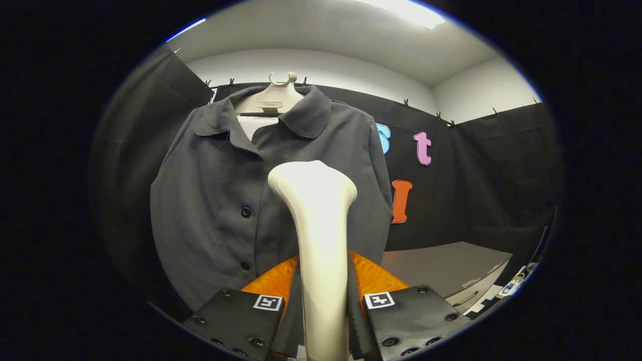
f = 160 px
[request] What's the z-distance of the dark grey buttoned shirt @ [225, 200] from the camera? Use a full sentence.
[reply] The z-distance from the camera to the dark grey buttoned shirt @ [225, 200] is 0.214 meters.
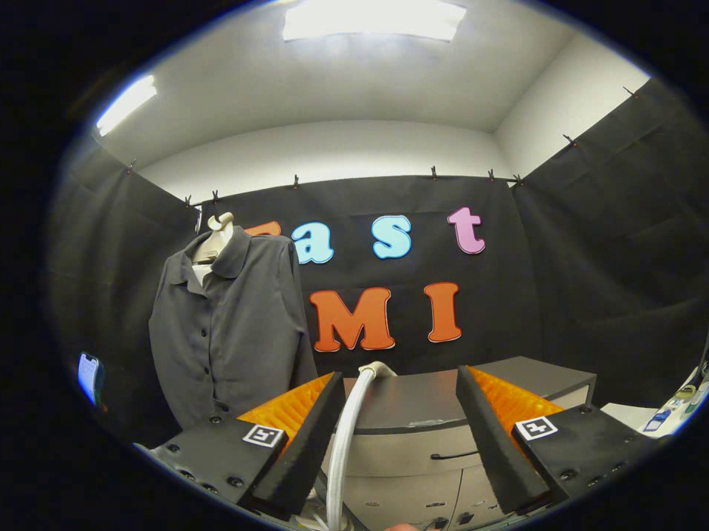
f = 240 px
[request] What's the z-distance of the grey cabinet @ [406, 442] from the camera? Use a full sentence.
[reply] The z-distance from the camera to the grey cabinet @ [406, 442] is 0.299 meters.
